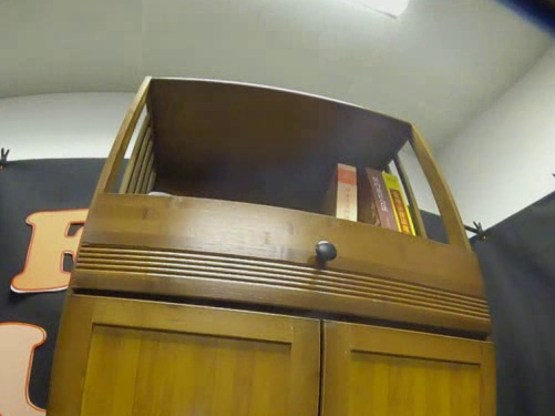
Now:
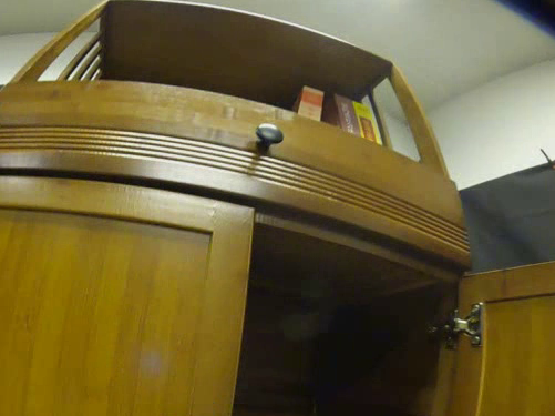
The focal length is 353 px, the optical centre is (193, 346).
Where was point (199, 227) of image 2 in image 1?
[282, 340]
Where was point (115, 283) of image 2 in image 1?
[226, 387]
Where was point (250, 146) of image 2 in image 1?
[311, 262]
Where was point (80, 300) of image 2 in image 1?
[201, 400]
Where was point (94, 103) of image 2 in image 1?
[181, 224]
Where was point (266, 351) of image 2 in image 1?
hidden
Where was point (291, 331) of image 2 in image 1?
hidden
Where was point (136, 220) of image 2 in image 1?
[235, 337]
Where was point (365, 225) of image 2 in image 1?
[402, 318]
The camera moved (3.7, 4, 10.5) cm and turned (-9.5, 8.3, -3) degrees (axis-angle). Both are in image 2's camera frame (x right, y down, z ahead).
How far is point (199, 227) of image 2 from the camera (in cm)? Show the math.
In image 1: (282, 340)
Lens distortion: too large to triangulate
Depth by eye ≈ 26.3 cm
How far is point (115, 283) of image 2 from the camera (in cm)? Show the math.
In image 1: (226, 387)
Lens distortion: too large to triangulate
Depth by eye ≈ 25.0 cm
